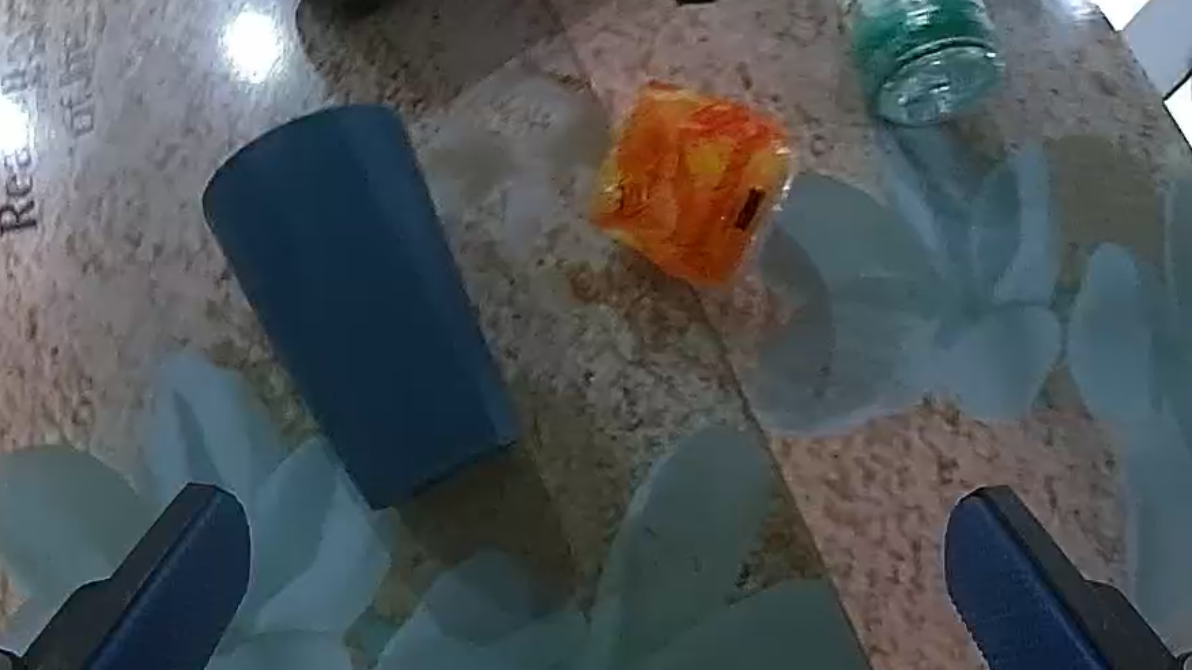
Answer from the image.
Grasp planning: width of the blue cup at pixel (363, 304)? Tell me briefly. About 6.2 centimetres, judging by the image.
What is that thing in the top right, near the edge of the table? It looks like the end of a clear plastic bottle with some green on it.
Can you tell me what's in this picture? An open gripper hovers over a speckled tabletop with a flower pattern, where a dark blue cup-like object, a small orange packet and part of a clear and green bottle are lying.
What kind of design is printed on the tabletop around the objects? Pale blue-green flowers and petals
